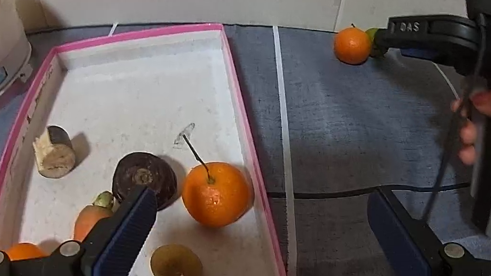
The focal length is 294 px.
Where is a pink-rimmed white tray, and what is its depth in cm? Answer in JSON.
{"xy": [246, 139], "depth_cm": 18.8}
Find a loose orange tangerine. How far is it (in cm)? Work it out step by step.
Position in the image: (352, 46)
Endpoints: (350, 65), (353, 25)
Size in the image = sqrt((353 - 350)^2 + (65 - 25)^2) = 40 px
Actual size ≈ 3.9 cm
Distance from the camera = focal length * actual size / size in the image = 294 * 3.9 / 40 = 28.7 cm
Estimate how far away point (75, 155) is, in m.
0.194
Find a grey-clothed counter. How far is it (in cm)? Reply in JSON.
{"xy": [360, 131], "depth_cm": 23.2}
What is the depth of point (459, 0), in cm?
29.1
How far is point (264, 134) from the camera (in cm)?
22.3
